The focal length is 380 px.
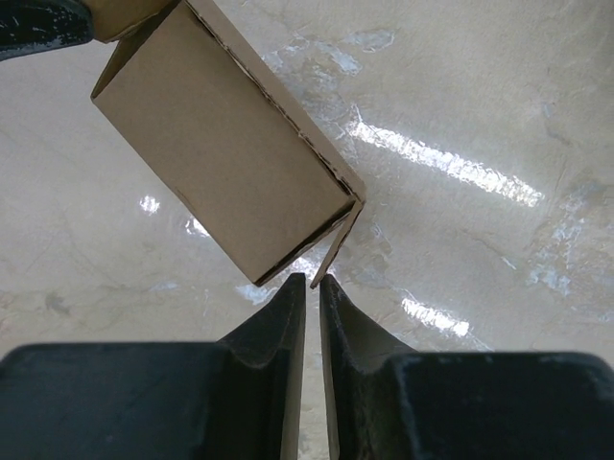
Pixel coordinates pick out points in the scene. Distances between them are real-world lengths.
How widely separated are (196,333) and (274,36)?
0.711 ft

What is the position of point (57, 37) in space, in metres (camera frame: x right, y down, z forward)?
(-0.085, -0.066, 0.123)

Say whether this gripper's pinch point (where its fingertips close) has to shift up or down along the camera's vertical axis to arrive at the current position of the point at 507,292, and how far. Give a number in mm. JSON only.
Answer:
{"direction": "down", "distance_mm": 21}

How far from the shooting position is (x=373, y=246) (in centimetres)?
25.9

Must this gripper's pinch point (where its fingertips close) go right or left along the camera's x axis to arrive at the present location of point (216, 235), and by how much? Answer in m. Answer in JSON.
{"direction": "left", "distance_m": 0.040}

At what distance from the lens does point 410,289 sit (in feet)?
0.856

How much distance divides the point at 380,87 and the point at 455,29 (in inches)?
2.22

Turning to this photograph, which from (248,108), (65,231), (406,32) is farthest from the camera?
(65,231)

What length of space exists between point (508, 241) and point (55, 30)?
0.847ft

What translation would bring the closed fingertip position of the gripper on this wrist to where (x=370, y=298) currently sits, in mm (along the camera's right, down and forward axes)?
(41, 26, 115)

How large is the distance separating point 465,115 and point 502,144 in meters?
0.030

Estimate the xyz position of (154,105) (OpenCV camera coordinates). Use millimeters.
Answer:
(-65, -53, 152)

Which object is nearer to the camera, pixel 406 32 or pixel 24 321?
pixel 406 32

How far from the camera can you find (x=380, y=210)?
25.4 centimetres

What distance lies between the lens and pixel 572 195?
0.784ft

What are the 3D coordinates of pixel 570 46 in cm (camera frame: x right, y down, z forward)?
(15.4, -11.5, 22.5)

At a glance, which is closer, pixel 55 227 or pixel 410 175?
pixel 410 175

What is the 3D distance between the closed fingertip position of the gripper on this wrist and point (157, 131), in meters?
0.088

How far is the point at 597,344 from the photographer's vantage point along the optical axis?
25.3 centimetres

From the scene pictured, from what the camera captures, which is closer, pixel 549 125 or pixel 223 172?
pixel 223 172

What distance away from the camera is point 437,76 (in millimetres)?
236

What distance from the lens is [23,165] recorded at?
0.277 meters

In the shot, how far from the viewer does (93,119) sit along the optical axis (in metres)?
0.265

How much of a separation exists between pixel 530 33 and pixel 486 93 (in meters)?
0.042

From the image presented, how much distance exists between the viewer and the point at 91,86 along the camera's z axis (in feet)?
0.856

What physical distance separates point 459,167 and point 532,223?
61 mm

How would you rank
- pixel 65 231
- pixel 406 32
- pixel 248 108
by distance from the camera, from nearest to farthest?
pixel 248 108, pixel 406 32, pixel 65 231
